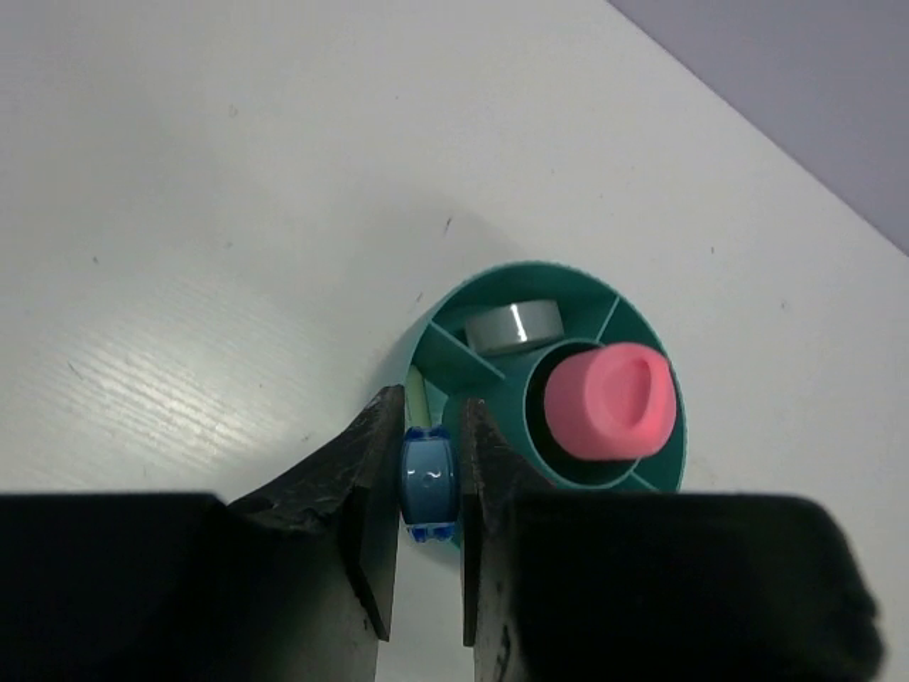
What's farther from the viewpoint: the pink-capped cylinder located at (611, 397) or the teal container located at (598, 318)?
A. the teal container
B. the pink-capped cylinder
A
